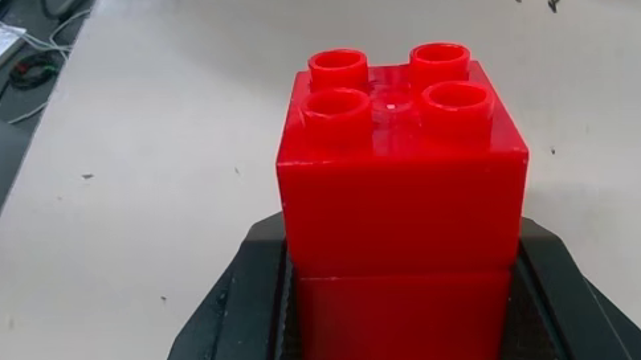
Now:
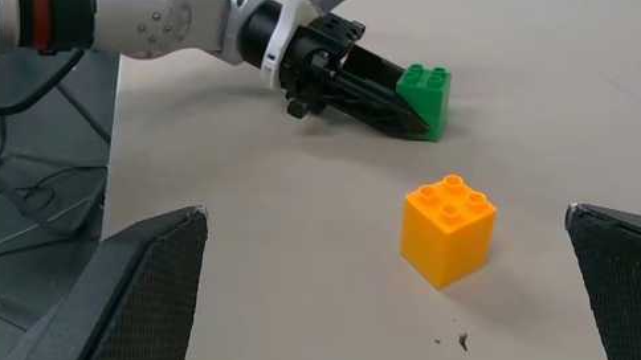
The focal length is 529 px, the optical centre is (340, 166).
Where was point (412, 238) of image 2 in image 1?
out of view
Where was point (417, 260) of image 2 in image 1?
out of view
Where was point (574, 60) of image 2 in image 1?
out of view
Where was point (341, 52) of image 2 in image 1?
out of view
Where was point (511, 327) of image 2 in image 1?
out of view
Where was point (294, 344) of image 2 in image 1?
out of view
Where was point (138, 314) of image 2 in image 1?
on the gripper
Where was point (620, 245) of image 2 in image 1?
on the gripper
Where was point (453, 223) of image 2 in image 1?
out of view
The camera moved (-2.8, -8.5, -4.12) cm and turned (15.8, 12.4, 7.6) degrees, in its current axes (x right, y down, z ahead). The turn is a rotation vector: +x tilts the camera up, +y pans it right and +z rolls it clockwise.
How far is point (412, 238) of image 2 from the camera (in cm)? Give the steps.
In image 1: out of view, so can't triangulate
Depth by eye ≈ 24.9 cm
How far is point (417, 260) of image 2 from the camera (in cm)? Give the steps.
In image 1: out of view, so can't triangulate
Depth by eye ≈ 25.0 cm
